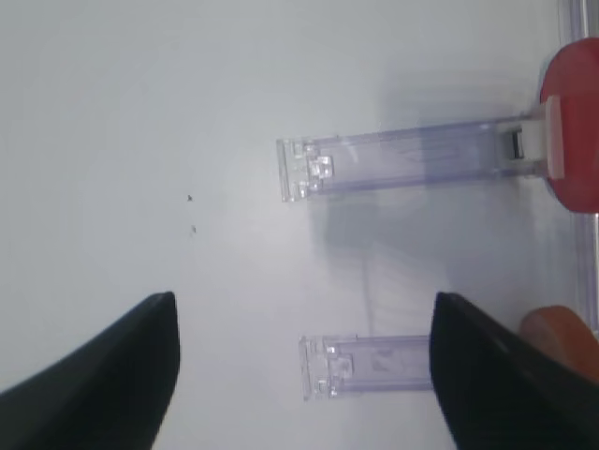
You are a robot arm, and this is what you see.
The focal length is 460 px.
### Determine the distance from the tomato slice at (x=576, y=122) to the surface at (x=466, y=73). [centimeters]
Roughly 7.4 cm

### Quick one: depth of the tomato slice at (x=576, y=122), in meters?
Roughly 0.208 m

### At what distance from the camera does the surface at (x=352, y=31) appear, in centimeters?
Roughly 27.2 cm

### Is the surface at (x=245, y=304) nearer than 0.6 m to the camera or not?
Yep

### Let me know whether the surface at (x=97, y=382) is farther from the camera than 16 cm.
Nope

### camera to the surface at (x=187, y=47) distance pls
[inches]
Roughly 11.3 in

